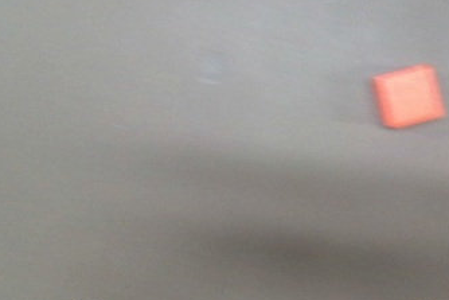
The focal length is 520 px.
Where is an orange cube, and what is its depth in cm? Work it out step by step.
Pixel: (407, 93)
Endpoints: (379, 104), (440, 88)
Size in the image = sqrt((440 - 379)^2 + (104 - 88)^2) = 63 px
True size ≈ 5.9 cm
Depth = focal length * true size / size in the image = 520 * 5.9 / 63 = 48.7 cm
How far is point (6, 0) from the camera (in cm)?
53.0
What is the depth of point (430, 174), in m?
0.534
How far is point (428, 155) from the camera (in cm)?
53.2
